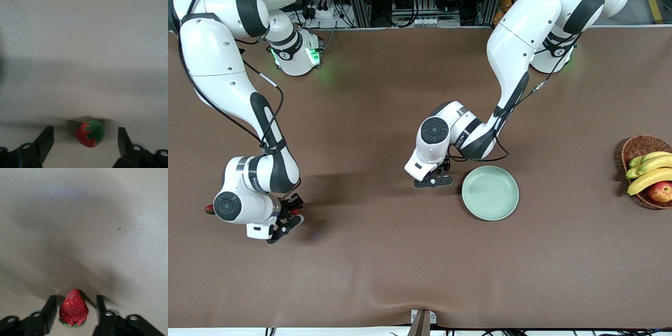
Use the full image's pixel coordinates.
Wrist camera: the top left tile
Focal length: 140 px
Query: Distance of the strawberries seen at (90,132) from the gripper fingertips in centimetres? Roughly is fine. Don't use digits.
Result: Two centimetres
